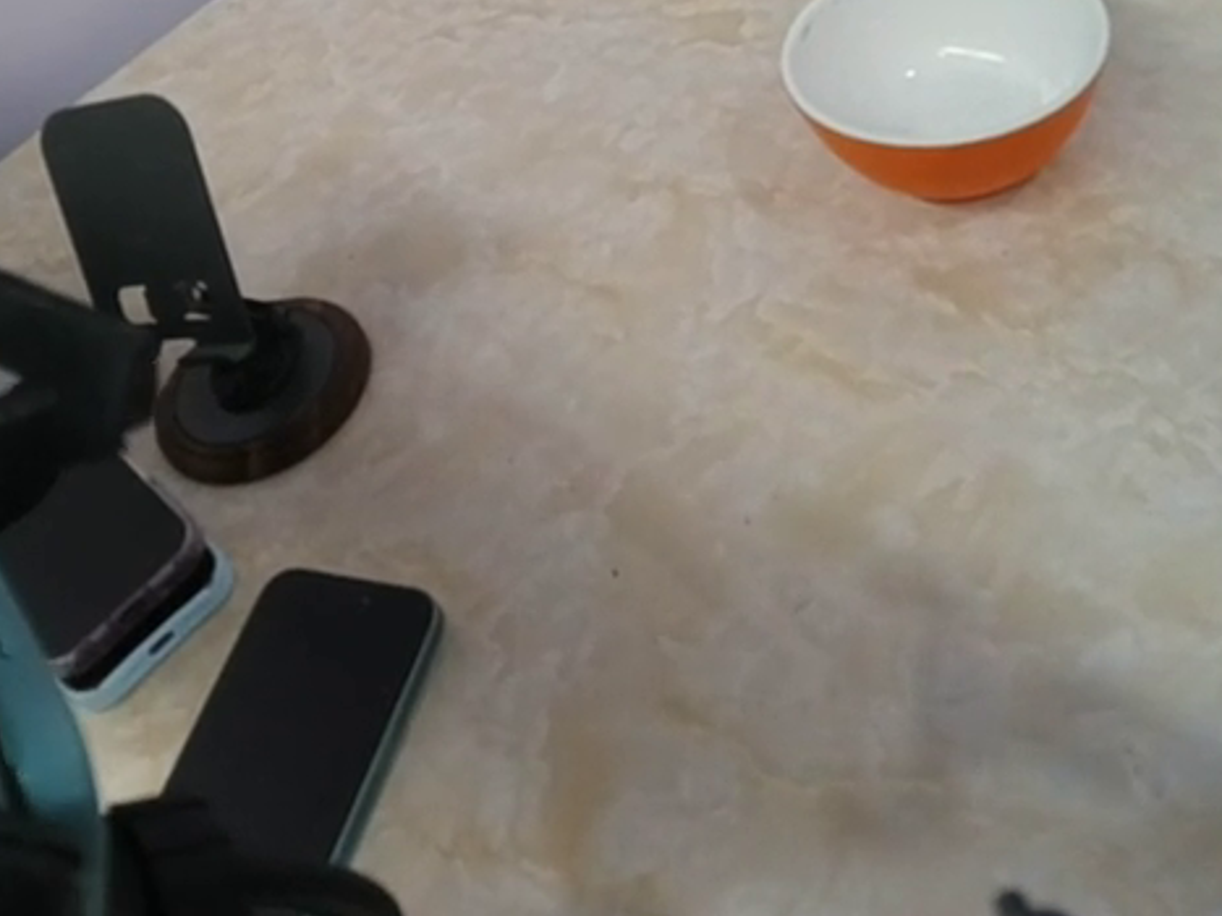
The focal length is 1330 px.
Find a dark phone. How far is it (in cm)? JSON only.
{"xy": [100, 561], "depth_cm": 47.0}
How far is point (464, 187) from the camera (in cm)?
58.6
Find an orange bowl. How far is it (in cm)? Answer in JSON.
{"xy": [943, 66], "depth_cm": 49.6}
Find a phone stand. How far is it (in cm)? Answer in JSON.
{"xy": [273, 372], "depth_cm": 52.3}
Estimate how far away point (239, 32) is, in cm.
76.9
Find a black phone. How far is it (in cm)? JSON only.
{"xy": [291, 747], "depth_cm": 40.2}
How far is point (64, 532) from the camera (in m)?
0.486
